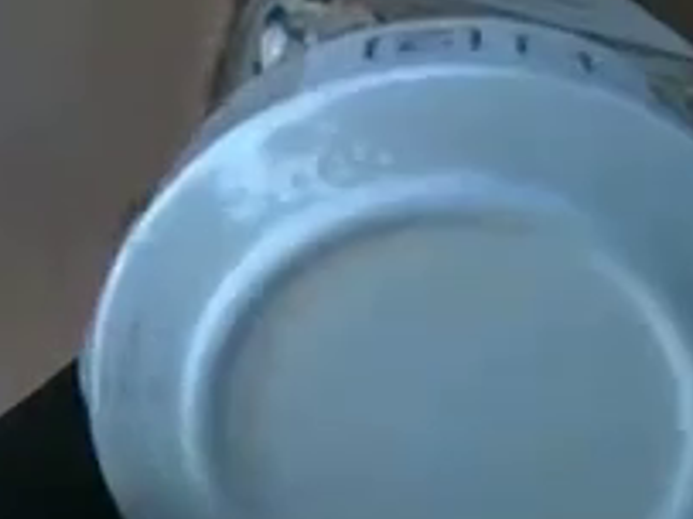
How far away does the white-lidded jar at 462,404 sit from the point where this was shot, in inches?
2.7 inches
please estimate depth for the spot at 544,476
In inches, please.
2.8 inches
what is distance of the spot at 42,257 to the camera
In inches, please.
7.4 inches
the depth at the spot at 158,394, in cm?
7.1 centimetres
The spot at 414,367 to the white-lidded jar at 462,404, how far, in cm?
0.4 centimetres
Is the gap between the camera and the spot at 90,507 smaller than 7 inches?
yep
